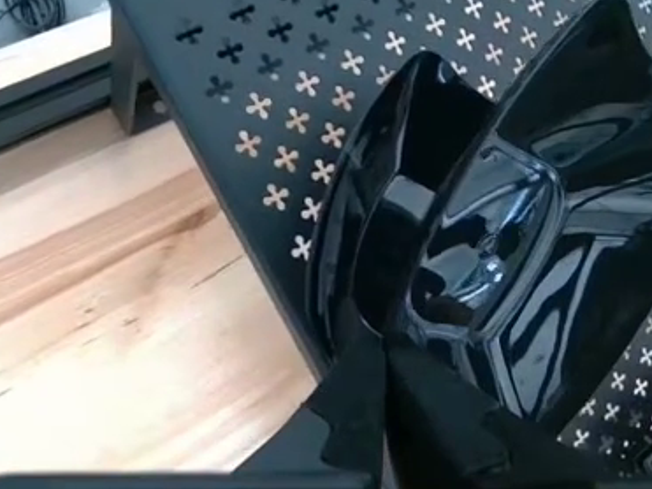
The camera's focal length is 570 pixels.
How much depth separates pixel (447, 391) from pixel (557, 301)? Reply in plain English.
Relative to the camera, pixel (557, 301) is deeper than pixel (447, 391) by 0.061 m.
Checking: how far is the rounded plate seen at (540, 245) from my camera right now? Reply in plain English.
From the viewpoint of this photo, the rounded plate seen at (540, 245) is 0.135 m away.
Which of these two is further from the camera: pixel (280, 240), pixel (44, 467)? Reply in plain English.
Of the two, pixel (280, 240) and pixel (44, 467), the farther is pixel (44, 467).
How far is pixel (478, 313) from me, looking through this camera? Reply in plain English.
The range from the camera to pixel (478, 313) is 0.132 m.
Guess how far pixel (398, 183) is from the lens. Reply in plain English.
Pixel (398, 183) sits 0.139 m from the camera.
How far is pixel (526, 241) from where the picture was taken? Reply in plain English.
Pixel (526, 241) lies at roughly 0.134 m from the camera.
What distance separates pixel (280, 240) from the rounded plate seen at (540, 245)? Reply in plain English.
As the crow flies, pixel (280, 240) to the rounded plate seen at (540, 245) is 0.067 m.
